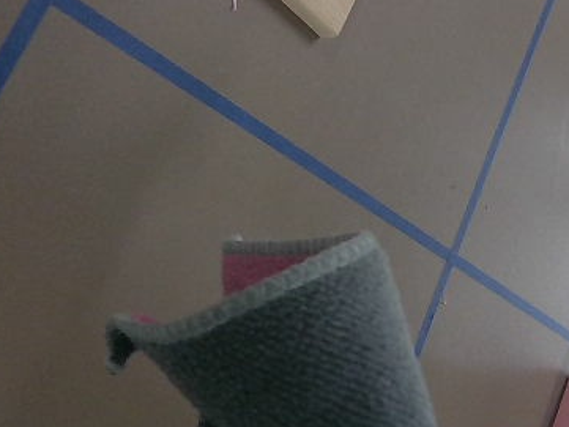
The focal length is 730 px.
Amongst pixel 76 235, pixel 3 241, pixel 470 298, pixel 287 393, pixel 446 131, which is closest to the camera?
pixel 287 393

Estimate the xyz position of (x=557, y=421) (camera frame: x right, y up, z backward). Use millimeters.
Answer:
(291, -222, -772)

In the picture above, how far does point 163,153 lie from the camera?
41.9 cm

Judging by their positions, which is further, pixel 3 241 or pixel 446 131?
pixel 446 131

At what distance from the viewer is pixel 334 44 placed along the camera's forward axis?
1.604 ft

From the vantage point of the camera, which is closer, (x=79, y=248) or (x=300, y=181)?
(x=79, y=248)

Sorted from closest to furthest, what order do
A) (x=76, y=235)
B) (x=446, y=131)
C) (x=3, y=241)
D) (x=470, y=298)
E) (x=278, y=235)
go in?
(x=3, y=241), (x=76, y=235), (x=278, y=235), (x=446, y=131), (x=470, y=298)

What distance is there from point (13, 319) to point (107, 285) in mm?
50

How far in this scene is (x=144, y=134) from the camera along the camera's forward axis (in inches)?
16.15

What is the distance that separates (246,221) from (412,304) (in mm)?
188

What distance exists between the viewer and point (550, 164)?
69.7 cm

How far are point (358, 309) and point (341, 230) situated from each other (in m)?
0.372

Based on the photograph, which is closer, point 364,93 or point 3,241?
point 3,241

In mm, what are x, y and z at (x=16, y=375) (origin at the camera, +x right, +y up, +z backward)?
(-133, -81, -388)

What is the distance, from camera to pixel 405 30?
20.97 inches

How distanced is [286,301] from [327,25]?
1.139 feet

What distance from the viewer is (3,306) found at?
1.239 ft

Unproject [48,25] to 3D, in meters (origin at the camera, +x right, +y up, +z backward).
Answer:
(-0.115, 0.092, -0.367)

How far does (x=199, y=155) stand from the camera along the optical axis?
1.426ft

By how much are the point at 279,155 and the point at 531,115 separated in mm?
303

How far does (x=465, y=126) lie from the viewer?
598mm

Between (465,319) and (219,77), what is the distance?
33.4 centimetres

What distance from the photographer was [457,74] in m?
0.580
